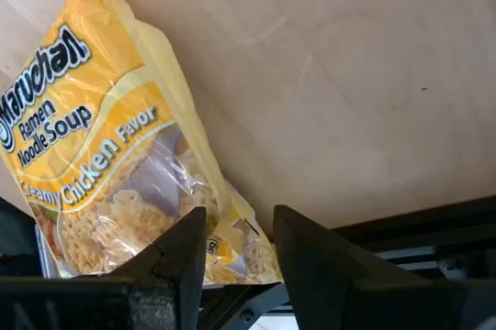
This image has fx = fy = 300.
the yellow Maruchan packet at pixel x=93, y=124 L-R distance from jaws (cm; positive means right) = -5.8
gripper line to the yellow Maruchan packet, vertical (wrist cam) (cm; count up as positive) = 3.0
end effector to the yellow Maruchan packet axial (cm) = 2.4
